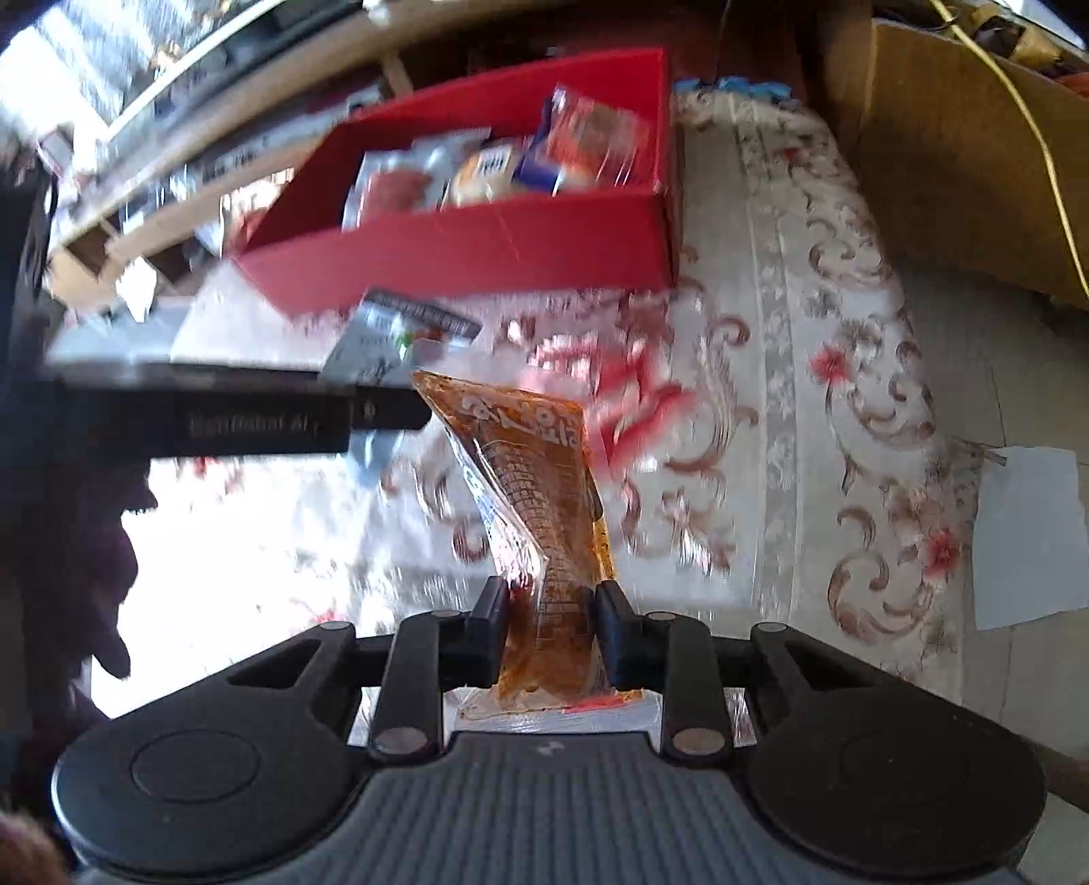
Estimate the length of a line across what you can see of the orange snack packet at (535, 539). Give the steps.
Real size ≈ 8.3 cm
Opposite edges: (495, 387), (578, 699)
Size in the image = sqrt((578 - 495)^2 + (699 - 387)^2) = 323 px
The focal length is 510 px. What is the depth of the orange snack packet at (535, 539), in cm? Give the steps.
Depth = focal length * real size / size in the image = 510 * 8.3 / 323 = 13.1 cm
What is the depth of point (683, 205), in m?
0.272
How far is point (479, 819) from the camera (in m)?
0.043
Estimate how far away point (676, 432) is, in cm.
22.3
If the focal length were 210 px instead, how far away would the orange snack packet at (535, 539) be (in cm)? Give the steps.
Depth = focal length * real size / size in the image = 210 * 8.3 / 323 = 5.4 cm
